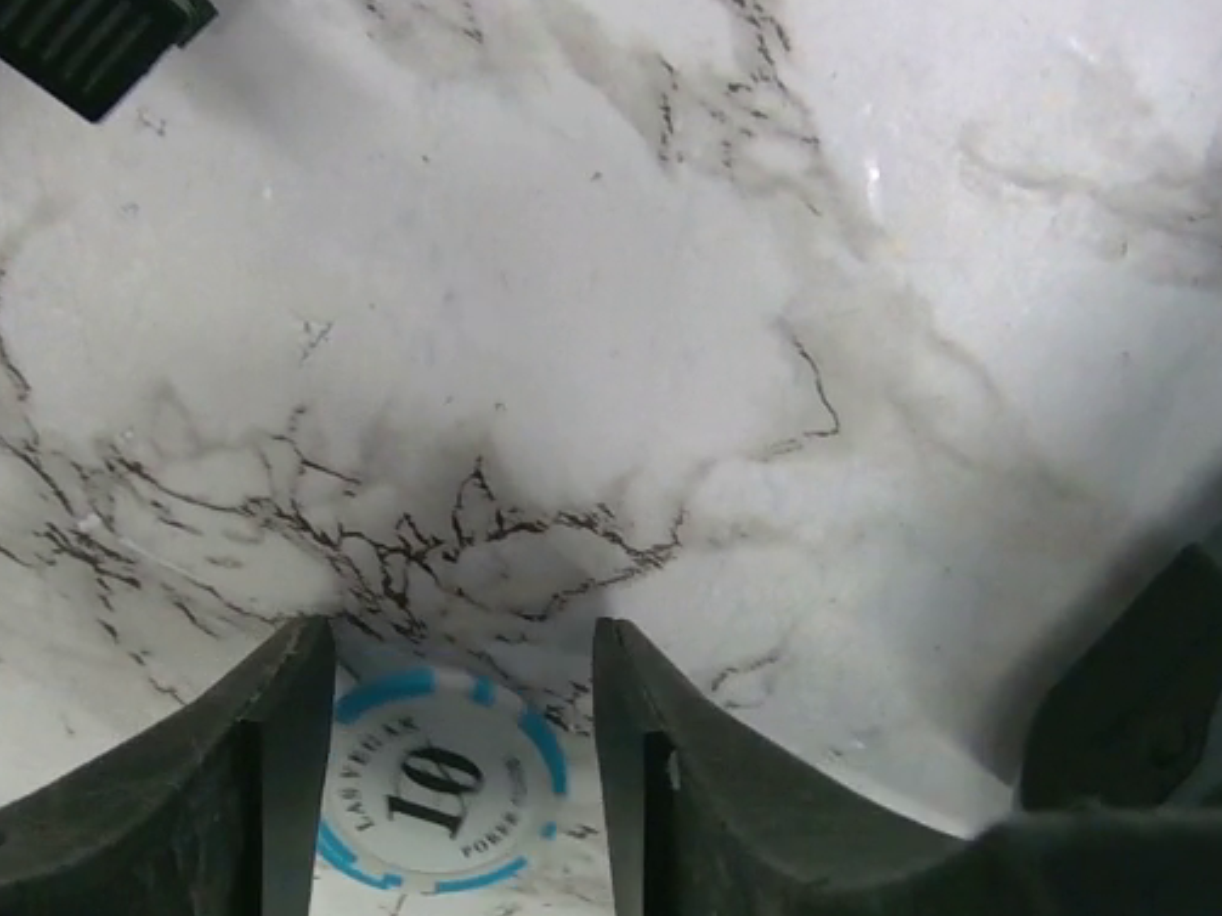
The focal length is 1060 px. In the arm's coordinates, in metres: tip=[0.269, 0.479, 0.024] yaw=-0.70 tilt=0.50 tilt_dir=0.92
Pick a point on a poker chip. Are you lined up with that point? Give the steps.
Poker chip: pixel (443, 761)
Where the gripper would land: (468, 626)
Error right in the picture ≈ -0.004 m
Error up in the picture ≈ -0.024 m
Picture right, in the arm's axes = (cos(yaw), sin(yaw)) = (cos(-0.70), sin(-0.70)) = (0.765, -0.644)
Picture up, in the arm's axes = (-sin(yaw), cos(yaw)) = (0.644, 0.765)
Move = error right × picture right + error up × picture up = -0.004 × (0.765, -0.644) + (-0.024) × (0.644, 0.765) = (-0.019, -0.016) m
Target = tip + move = (0.269, 0.479) + (-0.019, -0.016) = (0.250, 0.463) m
Distance to move = √((-0.019)² + (-0.016)²) = 0.025 m
Lined up (within 0.02 m)? 0.025 ≥ 0.02, so no
